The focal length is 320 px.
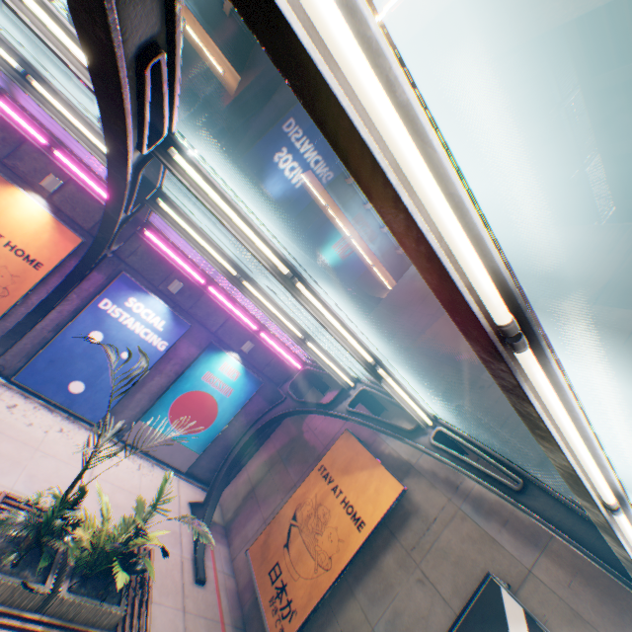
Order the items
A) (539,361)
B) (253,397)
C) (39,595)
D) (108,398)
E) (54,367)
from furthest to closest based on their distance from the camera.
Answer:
(253,397), (108,398), (54,367), (39,595), (539,361)

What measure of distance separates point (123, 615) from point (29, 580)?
1864mm

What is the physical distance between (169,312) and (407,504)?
29.4 feet

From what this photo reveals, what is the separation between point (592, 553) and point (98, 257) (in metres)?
10.5

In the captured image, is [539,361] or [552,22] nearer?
[539,361]

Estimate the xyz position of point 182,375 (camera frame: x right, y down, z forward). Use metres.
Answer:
(-4.69, 2.09, 11.07)

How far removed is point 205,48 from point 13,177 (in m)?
10.8

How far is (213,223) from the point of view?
11250mm

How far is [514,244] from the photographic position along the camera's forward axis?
11.3m

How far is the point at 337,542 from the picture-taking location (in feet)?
23.9

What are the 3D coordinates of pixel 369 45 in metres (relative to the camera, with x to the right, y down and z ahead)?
(0.18, -0.90, 1.05)

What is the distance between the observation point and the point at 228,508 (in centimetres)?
1184

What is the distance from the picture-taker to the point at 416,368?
34.1ft

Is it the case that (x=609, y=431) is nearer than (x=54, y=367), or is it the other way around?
(x=609, y=431)

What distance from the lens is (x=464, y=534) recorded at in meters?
6.54

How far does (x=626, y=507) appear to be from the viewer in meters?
2.71

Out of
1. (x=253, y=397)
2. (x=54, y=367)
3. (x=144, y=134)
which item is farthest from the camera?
(x=253, y=397)

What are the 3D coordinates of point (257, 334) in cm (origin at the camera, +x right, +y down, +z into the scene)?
(-205, 64, 1104)

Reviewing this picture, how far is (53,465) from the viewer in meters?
8.05

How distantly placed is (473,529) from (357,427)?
4346 mm

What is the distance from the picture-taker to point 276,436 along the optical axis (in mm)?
12789

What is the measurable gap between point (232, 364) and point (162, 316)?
2973 millimetres

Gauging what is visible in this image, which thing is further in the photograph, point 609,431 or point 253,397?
point 253,397
